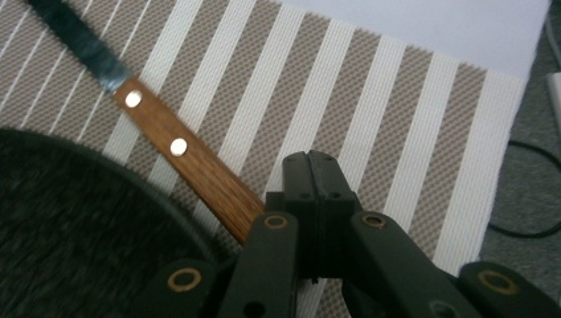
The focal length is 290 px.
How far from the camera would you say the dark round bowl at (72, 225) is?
9.6 centimetres
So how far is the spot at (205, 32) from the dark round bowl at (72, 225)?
9.1 centimetres
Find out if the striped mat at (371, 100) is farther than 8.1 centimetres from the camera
yes
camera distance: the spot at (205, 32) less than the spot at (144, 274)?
no
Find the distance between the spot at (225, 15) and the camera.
12.7 centimetres
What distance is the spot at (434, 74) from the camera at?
11.9 centimetres
